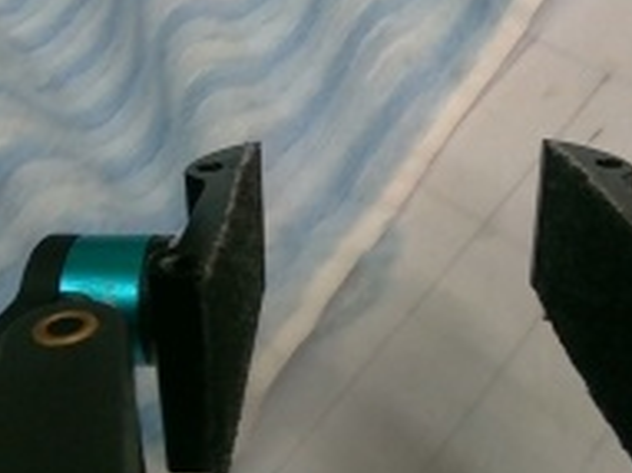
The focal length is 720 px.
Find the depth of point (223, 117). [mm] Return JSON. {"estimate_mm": 168}
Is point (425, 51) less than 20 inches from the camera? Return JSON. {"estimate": true}
